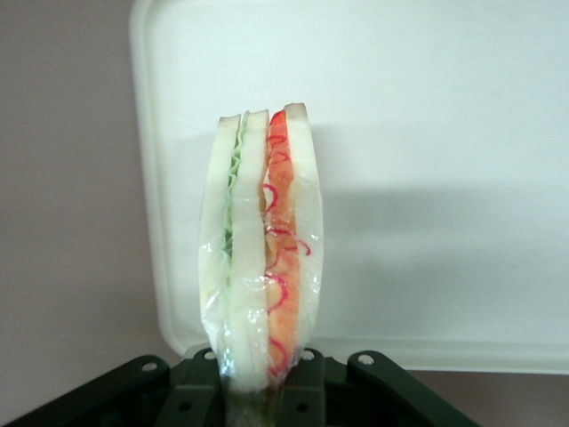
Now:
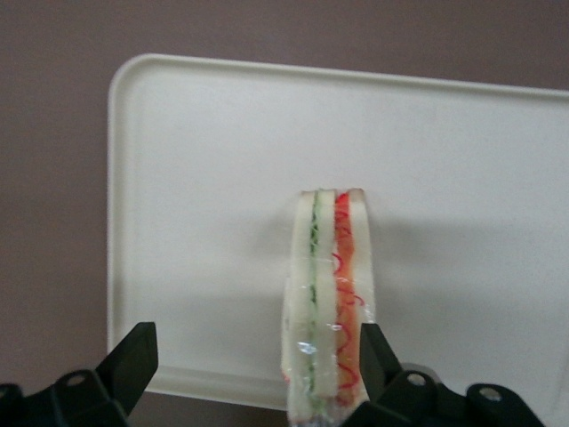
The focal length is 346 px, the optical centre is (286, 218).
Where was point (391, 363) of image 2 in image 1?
on the gripper
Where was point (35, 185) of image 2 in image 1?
[48, 149]
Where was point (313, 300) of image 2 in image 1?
moved
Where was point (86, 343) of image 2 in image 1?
[130, 321]
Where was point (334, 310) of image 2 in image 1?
moved
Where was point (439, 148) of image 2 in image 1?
[517, 45]
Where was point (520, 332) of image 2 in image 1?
out of view
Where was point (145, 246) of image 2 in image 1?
[183, 205]
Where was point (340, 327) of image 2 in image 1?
moved
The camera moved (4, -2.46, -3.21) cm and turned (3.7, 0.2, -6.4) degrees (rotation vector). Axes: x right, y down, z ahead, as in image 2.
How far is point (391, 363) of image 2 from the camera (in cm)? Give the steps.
Match in image 1: it moves with the camera, so can't triangulate
Depth ~ 11.6 cm
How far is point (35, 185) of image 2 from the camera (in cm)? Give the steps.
Match in image 1: (48, 149)
Lens distortion: small
With the camera's turn undone = (48, 149) rotated by (-3.7, -0.2, 6.4) degrees = (57, 146)
Parallax in y = 146 - 185 = -39 px
Pixels from centre = 146 - 218 = -72 px
Depth = (focal length * move down - pixels from centre * move ahead) / parallax = (346 * (-2.46) - (-72) * (-3.21)) / (-39) = (-851.16 - 231.12) / (-39) = -1082.28 / (-39) = 27.8 cm
